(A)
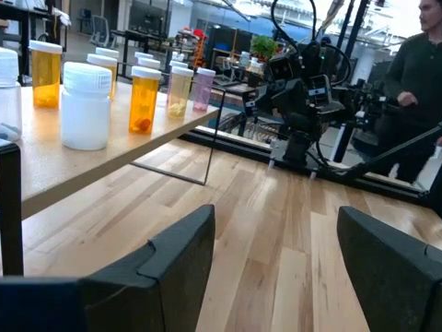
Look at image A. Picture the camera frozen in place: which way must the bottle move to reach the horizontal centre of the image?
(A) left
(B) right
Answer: (B) right
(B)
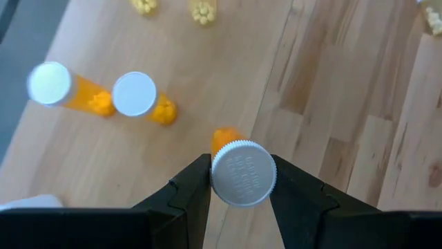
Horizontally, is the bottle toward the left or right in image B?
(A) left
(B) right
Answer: (A) left
